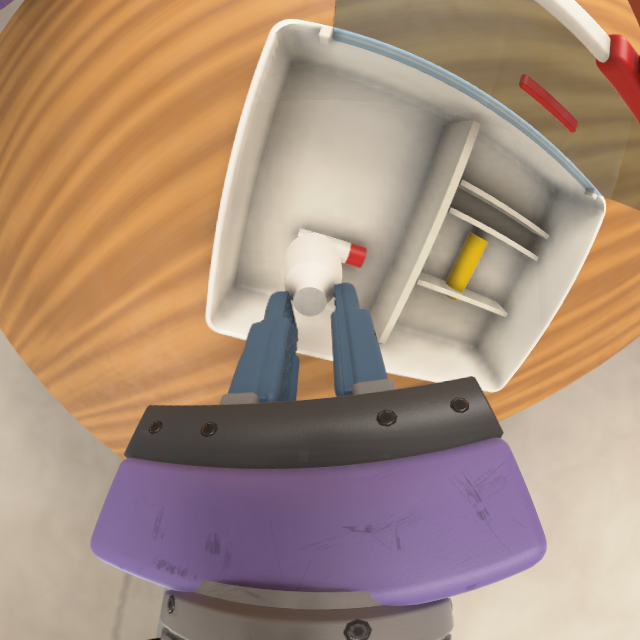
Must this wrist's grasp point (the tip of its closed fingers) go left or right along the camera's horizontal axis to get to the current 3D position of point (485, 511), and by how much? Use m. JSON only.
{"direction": "right", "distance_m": 0.032}

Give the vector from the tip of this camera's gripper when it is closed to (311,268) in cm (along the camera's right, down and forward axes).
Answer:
(-0.2, -2.0, -1.4)

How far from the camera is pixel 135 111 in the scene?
0.20m

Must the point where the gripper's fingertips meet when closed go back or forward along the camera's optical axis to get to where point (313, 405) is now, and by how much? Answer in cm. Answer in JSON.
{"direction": "back", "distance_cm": 8.8}

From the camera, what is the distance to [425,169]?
238 mm

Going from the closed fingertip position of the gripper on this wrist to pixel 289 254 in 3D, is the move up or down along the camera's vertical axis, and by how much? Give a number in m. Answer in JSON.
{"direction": "up", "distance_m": 0.031}

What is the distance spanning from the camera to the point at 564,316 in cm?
34.0

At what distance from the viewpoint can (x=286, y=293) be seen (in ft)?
0.47

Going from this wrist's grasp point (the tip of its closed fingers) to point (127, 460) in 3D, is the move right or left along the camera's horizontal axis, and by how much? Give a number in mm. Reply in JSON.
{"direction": "left", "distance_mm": 47}

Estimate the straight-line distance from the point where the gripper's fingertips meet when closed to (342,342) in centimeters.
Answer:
5.4

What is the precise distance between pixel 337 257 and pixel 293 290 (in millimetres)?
36

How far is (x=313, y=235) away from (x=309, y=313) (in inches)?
2.36

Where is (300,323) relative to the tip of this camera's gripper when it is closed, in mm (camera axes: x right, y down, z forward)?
(-17, 9, 128)

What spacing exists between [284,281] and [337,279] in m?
0.03

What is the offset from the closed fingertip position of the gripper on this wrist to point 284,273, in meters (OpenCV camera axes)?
(-0.017, -0.020, -0.003)

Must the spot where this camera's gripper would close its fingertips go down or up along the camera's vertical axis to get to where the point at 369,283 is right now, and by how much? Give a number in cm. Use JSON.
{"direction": "up", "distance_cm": 3.5}

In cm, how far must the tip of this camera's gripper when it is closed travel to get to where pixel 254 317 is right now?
12.8

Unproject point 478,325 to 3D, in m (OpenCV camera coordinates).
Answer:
(0.215, 0.007, 0.337)

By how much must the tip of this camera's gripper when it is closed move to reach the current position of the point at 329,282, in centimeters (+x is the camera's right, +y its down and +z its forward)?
(0.7, -1.3, -1.2)

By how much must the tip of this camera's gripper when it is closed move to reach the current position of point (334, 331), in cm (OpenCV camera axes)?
(0.8, 1.0, -4.4)
